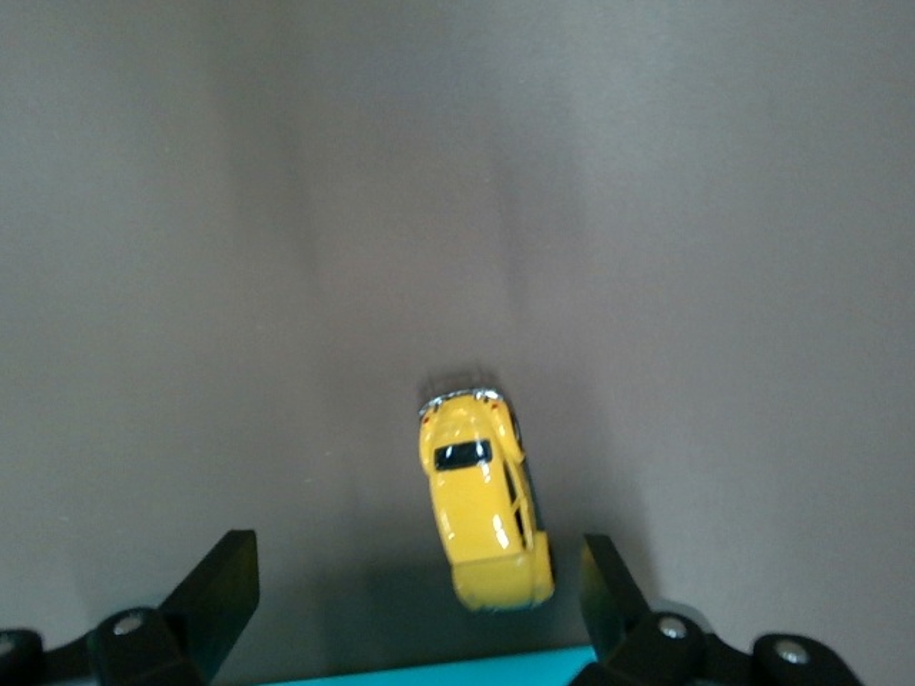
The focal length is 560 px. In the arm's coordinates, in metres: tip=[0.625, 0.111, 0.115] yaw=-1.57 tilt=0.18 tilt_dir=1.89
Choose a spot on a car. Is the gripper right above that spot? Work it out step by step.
Car: pixel (472, 449)
Spot straight below the gripper: (465, 452)
Offset right in the picture ≈ 0.003 m
Offset up in the picture ≈ 0.001 m
Picture right, in the arm's axes = (cos(yaw), sin(yaw)) = (cos(-1.57), sin(-1.57)) = (0.001, -1.000)
Picture up, in the arm's axes = (-sin(yaw), cos(yaw)) = (1.000, 0.001)
Move = offset right · picture right + offset up · picture up = 0.003 · (0.001, -1.000) + 0.001 · (1.000, 0.001) = (0.001, -0.003) m
New position = tip + move = (0.625, 0.111) + (0.001, -0.003) = (0.626, 0.108) m
Length of the move = √(0.001² + (-0.003)²) = 0.003 m
Lined up (within 0.02 m)? 0.003 < 0.02, so yes
